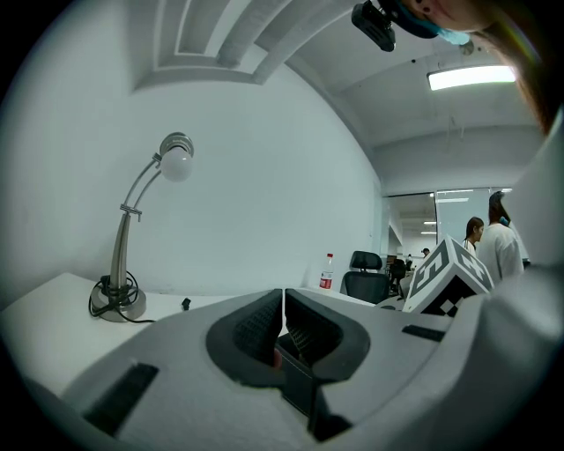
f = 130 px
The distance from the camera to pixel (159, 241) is 0.341 metres.
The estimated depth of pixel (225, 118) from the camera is 0.466 metres.
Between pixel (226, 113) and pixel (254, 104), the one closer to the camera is pixel (226, 113).
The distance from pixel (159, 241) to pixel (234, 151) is 0.450 metres.
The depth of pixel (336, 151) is 1.032 metres.
